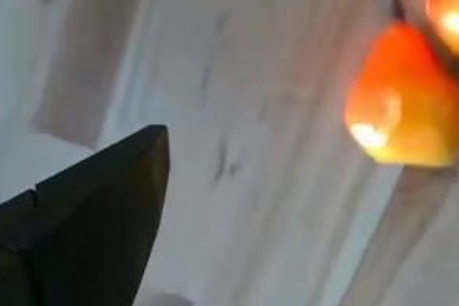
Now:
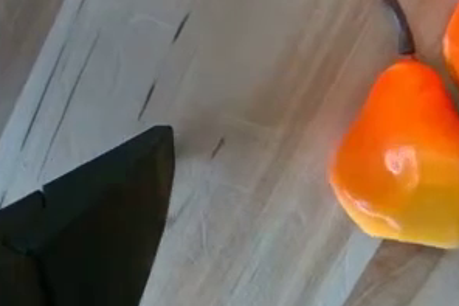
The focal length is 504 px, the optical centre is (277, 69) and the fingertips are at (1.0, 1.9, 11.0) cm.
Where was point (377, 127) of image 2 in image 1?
[375, 79]
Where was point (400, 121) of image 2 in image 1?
[392, 73]
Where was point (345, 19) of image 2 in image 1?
out of view
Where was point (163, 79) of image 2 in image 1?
[214, 63]
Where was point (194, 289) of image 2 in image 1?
[256, 228]
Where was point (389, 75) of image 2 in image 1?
[383, 38]
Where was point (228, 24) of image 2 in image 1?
[257, 13]
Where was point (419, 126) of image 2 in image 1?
[404, 75]
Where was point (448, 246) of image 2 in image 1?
[442, 163]
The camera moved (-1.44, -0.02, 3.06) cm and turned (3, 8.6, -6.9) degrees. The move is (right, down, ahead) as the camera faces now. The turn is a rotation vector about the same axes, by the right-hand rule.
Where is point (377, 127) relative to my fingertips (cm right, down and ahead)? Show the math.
Match in image 1: (375, 79)
Lens distortion: small
Without the rotation = (375, 79) rotated by (-3, -8.6, 6.9) degrees = (295, 112)
Disparity in x = 295 - 377 = -82 px
Pixels from centre = 295 - 277 = 18 px
Depth = (focal length * move right - pixels from centre * move ahead) / disparity = (504 * (-1.44) - 18 * 3.06) / (-82) = (-725.76 - 55.08) / (-82) = -780.84 / (-82) = 9.5 cm
Right of the camera = (x - centre x) * depth / focal length = (377 - 277) * 9.5 / 504 = 1.9 cm
Down from the camera = (y - centre y) * depth / focal length = (127 - 69) * 9.5 / 504 = 1.1 cm
From the fingertips = (right, down, depth) - fingertips = (1.9, 1.1, 9.5) - (1.0, 1.9, 11.0) = (0.9, -0.8, -1.5) cm
Would the fingertips close on that exact spot? maybe
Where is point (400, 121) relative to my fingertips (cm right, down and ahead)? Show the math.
Match in image 1: (392, 73)
Lens distortion: small
Without the rotation = (392, 73) rotated by (-3, -8.6, 6.9) degrees = (312, 108)
Disparity in x = 312 - 400 = -88 px
Pixels from centre = 312 - 277 = 35 px
Depth = (focal length * move right - pixels from centre * move ahead) / disparity = (504 * (-1.44) - 35 * 3.06) / (-88) = (-725.76 - 107.1) / (-88) = -832.86 / (-88) = 9.5 cm
Right of the camera = (x - centre x) * depth / focal length = (400 - 277) * 9.5 / 504 = 2.3 cm
Down from the camera = (y - centre y) * depth / focal length = (121 - 69) * 9.5 / 504 = 1.0 cm
From the fingertips = (right, down, depth) - fingertips = (2.3, 1.0, 9.5) - (1.0, 1.9, 11.0) = (1.3, -0.9, -1.5) cm
Would the fingertips close on that exact spot? maybe
